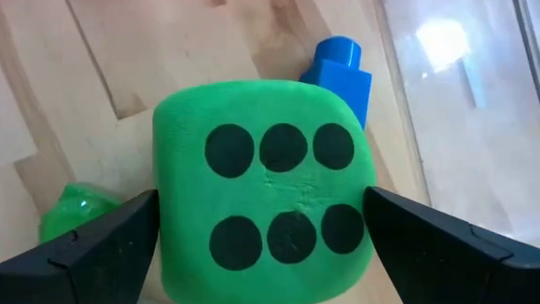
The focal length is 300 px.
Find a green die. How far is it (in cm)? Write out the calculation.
Pixel: (264, 220)
Endpoints: (160, 203), (364, 188)
Size in pixels = √((364 − 160)² + (203 − 188)²) = 205 px
Actual size ≈ 6.8 cm
Depth = focal length × actual size ÷ size in pixels = 300 × 6.8 ÷ 205 = 10.0 cm
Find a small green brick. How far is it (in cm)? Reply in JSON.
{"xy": [74, 212], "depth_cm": 13.8}
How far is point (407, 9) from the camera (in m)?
0.213
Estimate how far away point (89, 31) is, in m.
0.168
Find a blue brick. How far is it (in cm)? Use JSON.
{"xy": [339, 67], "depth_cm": 16.2}
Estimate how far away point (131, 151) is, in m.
0.168
